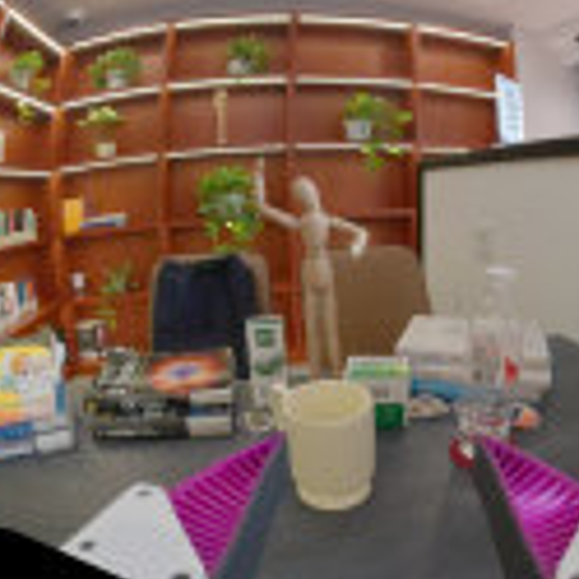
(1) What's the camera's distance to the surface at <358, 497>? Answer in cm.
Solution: Approximately 37.1 cm.
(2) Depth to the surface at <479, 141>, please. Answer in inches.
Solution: Approximately 98.8 in.
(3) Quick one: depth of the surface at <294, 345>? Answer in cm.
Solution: Approximately 261.5 cm.
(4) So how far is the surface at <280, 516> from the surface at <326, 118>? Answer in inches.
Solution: Approximately 97.2 in.
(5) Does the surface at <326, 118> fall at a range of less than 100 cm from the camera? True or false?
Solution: False.
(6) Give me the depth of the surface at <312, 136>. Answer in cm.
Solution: Approximately 245.8 cm.
